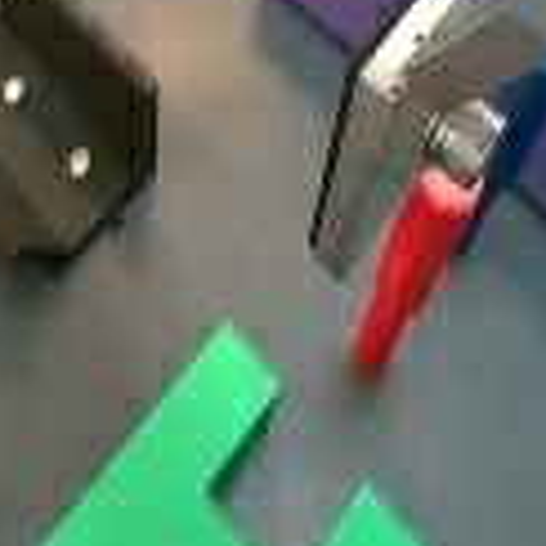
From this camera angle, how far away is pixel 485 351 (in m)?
0.34

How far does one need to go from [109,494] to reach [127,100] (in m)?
0.14

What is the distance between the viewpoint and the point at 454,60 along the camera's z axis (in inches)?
4.12

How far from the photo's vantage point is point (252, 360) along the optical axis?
28.3 centimetres

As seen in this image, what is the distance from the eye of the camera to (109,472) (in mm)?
255

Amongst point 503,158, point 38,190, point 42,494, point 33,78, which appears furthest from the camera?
point 33,78

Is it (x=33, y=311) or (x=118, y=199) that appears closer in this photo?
(x=33, y=311)

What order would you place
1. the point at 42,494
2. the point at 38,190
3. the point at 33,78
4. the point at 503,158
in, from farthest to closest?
1. the point at 33,78
2. the point at 38,190
3. the point at 503,158
4. the point at 42,494

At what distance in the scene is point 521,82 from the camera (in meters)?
0.28

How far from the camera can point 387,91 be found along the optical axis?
112 millimetres

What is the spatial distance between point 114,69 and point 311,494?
164mm

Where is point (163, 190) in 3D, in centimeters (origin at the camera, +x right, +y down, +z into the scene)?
(-5.5, -3.1, 34.4)

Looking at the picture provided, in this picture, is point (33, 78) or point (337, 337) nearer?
point (337, 337)

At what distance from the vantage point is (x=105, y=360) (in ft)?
1.00

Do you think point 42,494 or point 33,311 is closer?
point 42,494

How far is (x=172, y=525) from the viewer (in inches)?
9.93

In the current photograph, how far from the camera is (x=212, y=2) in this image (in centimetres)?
40.0

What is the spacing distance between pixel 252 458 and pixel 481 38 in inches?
8.54

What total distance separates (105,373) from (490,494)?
165 millimetres

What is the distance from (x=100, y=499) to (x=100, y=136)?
14.8cm

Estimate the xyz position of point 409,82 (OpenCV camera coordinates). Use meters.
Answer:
(0.020, -0.022, 0.110)

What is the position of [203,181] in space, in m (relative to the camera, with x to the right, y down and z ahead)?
(-0.035, -0.035, 0.350)

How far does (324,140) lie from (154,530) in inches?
7.24
